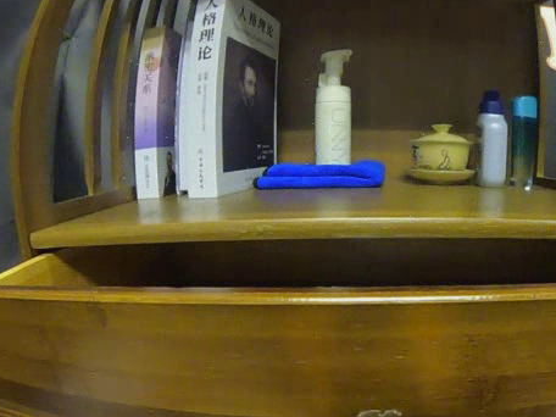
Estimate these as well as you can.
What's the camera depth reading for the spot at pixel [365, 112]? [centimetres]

about 56.1 cm

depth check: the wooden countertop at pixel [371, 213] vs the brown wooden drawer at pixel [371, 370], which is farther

the wooden countertop

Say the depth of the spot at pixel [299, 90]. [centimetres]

about 57.0 cm

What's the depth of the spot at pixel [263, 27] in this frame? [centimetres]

about 46.5 cm

